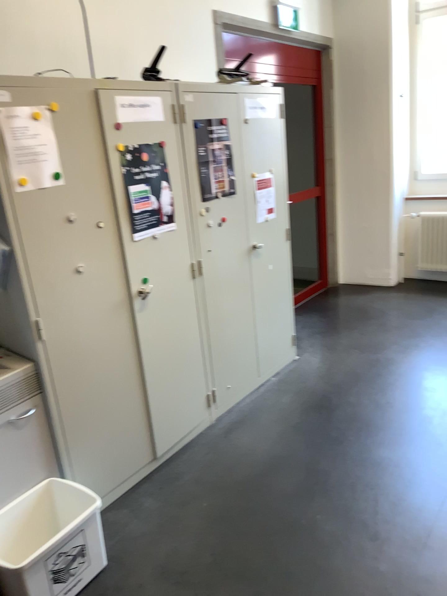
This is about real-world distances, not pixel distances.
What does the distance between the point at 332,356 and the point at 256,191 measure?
1.38 meters

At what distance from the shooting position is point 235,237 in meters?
3.04

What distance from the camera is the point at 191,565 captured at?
1938 millimetres

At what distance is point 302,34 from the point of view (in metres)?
4.45

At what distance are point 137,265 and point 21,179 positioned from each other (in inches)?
27.5

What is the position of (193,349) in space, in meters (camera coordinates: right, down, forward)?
(-0.17, 0.33, 2.81)

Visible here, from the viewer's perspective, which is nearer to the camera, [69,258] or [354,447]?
[69,258]

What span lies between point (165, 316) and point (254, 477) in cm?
91

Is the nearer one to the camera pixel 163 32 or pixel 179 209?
pixel 179 209

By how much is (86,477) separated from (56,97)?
1633mm

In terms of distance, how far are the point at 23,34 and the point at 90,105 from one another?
631 mm

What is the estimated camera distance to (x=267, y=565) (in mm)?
1909

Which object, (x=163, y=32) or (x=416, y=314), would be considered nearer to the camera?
(x=163, y=32)

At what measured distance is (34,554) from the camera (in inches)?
69.4

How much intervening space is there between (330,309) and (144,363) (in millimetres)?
2560

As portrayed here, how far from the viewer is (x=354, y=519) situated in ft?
6.89

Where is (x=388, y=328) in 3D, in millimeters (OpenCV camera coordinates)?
(1362, 301, 4047)

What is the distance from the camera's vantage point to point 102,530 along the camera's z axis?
7.13 ft

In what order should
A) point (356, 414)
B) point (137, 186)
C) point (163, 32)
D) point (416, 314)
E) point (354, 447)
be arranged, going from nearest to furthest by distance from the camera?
point (137, 186)
point (354, 447)
point (356, 414)
point (163, 32)
point (416, 314)

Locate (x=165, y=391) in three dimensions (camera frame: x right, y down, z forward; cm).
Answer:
(-30, 53, 264)

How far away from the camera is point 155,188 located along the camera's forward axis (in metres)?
2.43

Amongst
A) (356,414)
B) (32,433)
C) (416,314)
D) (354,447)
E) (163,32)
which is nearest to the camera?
(32,433)

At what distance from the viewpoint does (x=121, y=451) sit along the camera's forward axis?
2408mm
